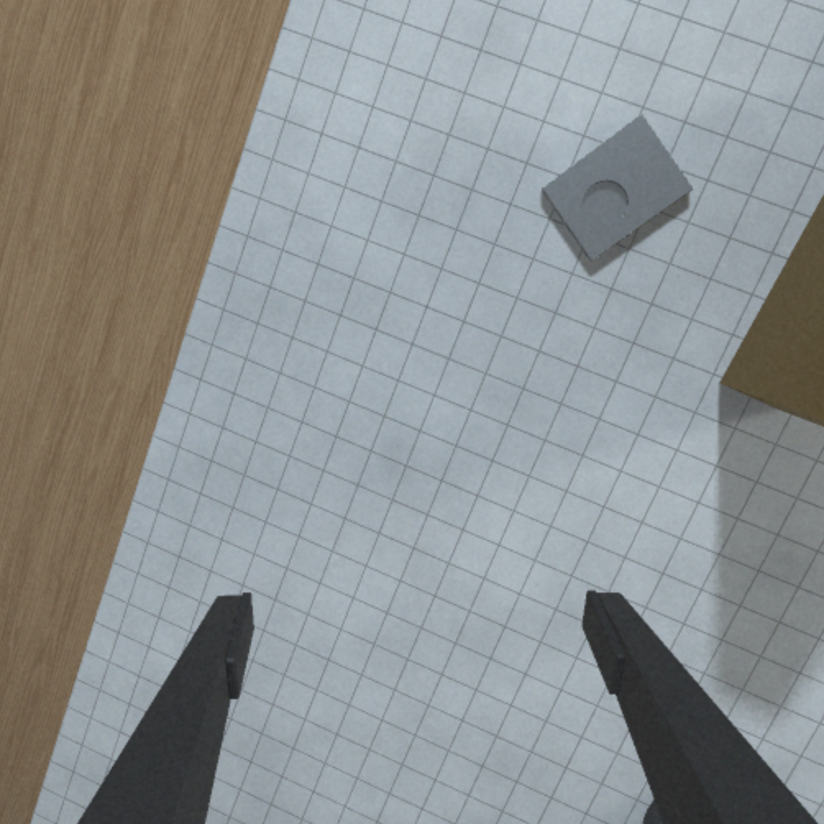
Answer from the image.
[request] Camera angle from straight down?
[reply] approx. 11 deg
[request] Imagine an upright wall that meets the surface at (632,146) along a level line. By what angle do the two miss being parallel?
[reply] approx. 90 deg
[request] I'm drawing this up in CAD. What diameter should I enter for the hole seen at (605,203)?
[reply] approx. 1 in
